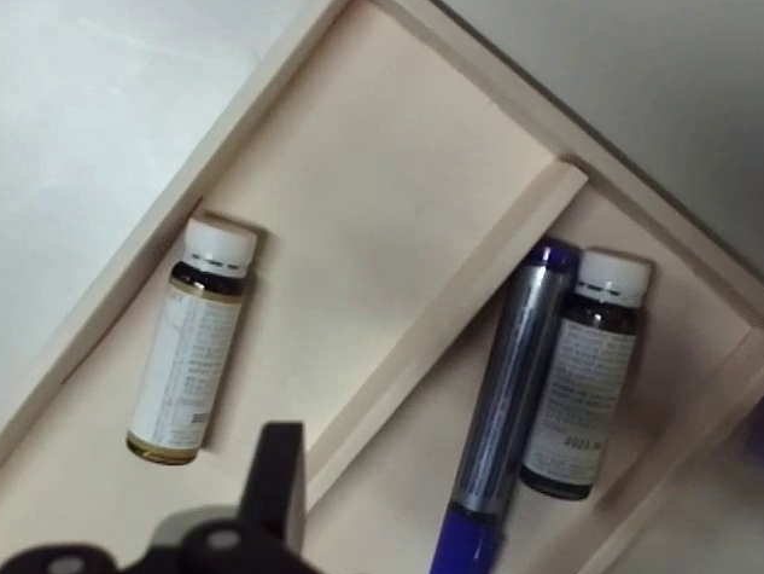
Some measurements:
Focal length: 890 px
In the wrist camera image, does the small white-labelled bottle at <208, 280> need to be moved right or left to be at the small dark bottle at <599, 320>?

right

Assess: is the small dark bottle at <599, 320> too wide for a finger spread of 4cm? Yes or no?

no

In terms of width, is the small white-labelled bottle at <208, 280> smaller than 0.9cm? Yes or no?

no

